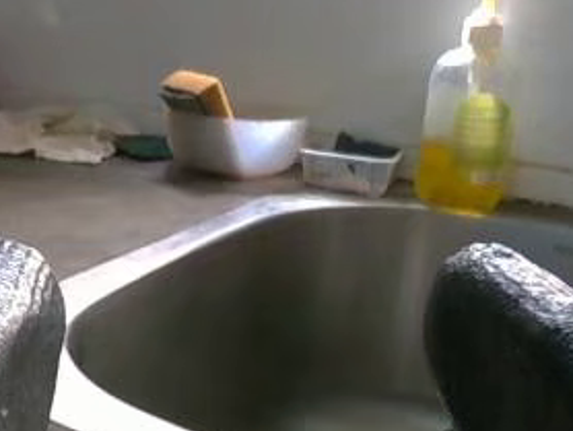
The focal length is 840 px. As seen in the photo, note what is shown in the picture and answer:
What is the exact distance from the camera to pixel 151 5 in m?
0.86

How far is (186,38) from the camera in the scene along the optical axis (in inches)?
33.42

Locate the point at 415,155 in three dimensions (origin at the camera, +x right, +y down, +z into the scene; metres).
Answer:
(0.111, -0.053, 0.766)

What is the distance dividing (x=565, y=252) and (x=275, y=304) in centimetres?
22.7

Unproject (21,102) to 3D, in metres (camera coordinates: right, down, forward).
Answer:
(-0.309, -0.132, 0.946)

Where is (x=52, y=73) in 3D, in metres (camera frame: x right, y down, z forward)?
(-0.265, -0.161, 0.922)

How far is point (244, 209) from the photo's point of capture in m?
0.64

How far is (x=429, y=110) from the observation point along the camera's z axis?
2.318 feet

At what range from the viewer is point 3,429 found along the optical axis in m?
0.07

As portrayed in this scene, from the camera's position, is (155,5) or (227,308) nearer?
(227,308)

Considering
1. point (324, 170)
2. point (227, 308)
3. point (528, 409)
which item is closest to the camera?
point (528, 409)

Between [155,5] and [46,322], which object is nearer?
[46,322]

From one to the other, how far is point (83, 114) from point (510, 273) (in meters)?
0.85

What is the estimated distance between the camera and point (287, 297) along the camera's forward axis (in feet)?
2.13

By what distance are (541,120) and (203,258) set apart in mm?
336

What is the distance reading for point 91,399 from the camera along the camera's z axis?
325mm

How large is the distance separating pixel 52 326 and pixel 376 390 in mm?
637

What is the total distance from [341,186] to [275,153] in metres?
0.06

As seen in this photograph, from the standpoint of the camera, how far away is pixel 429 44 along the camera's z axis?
74.7 cm

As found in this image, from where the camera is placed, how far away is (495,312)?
0.299 ft

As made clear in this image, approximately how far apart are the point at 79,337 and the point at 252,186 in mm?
328

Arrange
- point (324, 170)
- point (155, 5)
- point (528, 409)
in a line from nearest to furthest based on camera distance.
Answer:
1. point (528, 409)
2. point (324, 170)
3. point (155, 5)

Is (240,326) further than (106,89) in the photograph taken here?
No
